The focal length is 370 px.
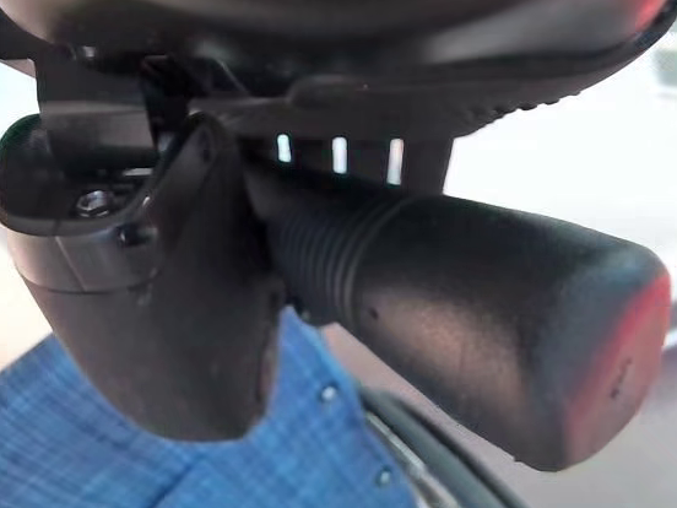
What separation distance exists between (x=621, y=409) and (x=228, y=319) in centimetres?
7.2

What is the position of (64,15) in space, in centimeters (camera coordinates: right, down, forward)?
(-3.6, -3.1, 4.6)

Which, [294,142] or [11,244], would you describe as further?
[294,142]

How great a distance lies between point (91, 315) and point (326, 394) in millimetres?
182

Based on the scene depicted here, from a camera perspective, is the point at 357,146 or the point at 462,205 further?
the point at 357,146

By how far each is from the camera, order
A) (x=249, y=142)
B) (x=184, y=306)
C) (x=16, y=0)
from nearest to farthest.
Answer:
(x=16, y=0), (x=184, y=306), (x=249, y=142)

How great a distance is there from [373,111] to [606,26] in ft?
0.106

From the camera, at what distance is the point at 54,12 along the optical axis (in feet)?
0.151

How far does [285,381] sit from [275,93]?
0.180 metres

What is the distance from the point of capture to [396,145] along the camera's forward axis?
0.326 feet

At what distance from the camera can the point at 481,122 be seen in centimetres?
7.2

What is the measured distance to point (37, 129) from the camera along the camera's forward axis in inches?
2.43

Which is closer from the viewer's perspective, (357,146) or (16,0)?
(16,0)

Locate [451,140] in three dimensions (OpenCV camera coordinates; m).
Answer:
(0.029, -0.029, 0.097)

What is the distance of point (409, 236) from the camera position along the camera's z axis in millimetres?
67

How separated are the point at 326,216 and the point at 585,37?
4.8cm

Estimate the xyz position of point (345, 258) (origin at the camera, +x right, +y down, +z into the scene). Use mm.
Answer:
(1, 1, 70)

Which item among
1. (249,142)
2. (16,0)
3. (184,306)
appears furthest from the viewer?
(249,142)

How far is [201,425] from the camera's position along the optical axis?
0.266 feet

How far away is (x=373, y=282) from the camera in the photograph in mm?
67

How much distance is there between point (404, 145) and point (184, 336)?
0.070 metres

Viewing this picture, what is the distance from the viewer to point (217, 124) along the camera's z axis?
0.064 metres

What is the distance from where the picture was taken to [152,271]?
58mm
